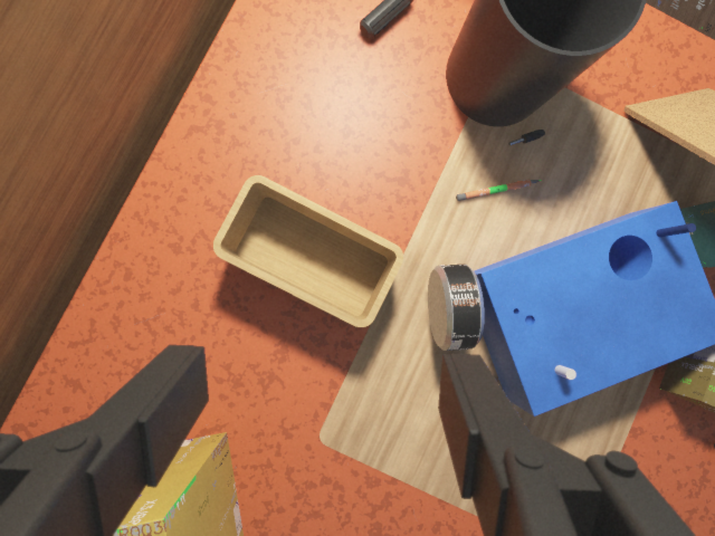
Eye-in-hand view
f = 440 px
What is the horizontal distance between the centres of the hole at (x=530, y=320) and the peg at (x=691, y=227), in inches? 6 inches
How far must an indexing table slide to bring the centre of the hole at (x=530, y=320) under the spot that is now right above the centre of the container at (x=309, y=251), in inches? 9 inches
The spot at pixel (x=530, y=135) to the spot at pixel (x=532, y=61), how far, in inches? 5 inches
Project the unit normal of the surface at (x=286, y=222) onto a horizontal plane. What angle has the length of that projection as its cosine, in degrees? 90°
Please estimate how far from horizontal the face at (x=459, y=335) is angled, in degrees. 36°
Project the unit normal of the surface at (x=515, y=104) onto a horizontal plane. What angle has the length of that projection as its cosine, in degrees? 2°
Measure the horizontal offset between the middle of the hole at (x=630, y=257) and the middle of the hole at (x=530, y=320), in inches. 5 inches
